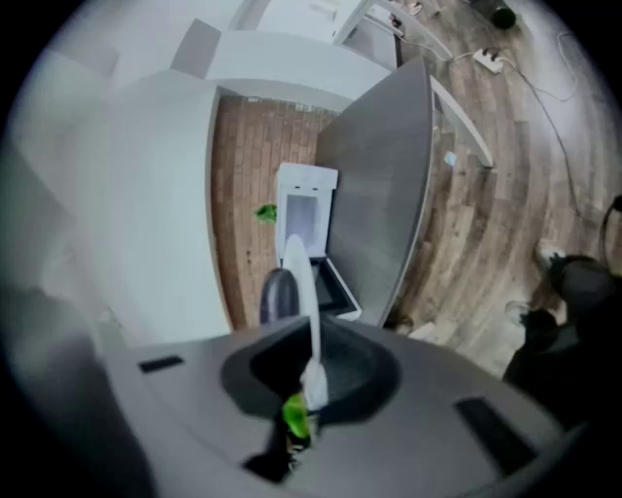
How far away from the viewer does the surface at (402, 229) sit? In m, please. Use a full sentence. In camera coordinates, the surface at (402, 229) has a depth of 0.312 m.
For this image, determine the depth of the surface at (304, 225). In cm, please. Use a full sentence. The surface at (304, 225) is at a depth of 91.8 cm.
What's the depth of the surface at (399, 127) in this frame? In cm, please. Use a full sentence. The surface at (399, 127) lies at roughly 27.6 cm from the camera.
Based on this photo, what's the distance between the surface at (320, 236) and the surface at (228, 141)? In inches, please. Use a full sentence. Going straight from the surface at (320, 236) to the surface at (228, 141) covers 32.1 in.
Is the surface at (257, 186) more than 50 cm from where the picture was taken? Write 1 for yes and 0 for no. 1
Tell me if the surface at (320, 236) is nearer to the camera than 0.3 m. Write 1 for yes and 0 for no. 0
